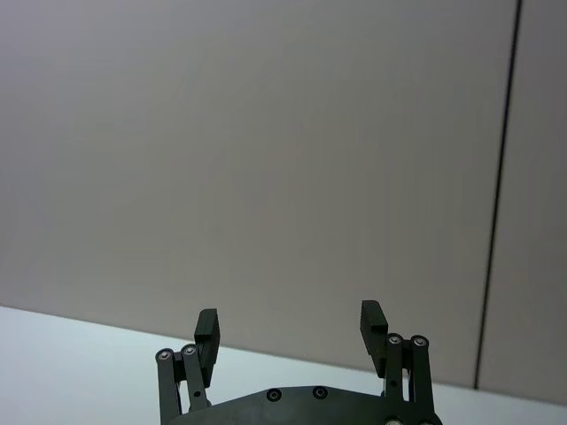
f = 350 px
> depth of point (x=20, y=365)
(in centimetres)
54.7
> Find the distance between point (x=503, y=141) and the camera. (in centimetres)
36.9
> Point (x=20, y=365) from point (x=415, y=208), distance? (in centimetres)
63.9
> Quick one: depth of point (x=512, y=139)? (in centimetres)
36.5
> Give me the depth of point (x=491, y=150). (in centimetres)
37.4
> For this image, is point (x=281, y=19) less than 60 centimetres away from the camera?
Yes.
